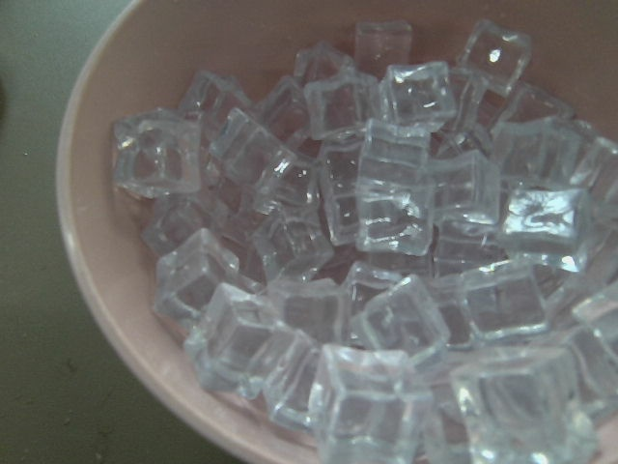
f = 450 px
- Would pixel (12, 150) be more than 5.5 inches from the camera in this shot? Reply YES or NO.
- YES.
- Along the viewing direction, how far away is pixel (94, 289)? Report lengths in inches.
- Approx. 4.9 inches.
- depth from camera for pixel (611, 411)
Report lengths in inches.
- Approx. 4.2 inches.
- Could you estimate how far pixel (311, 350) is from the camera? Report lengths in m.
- Approx. 0.124 metres.
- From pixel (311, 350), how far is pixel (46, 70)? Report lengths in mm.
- Approx. 242 millimetres.
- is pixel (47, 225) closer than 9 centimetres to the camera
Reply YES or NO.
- NO.
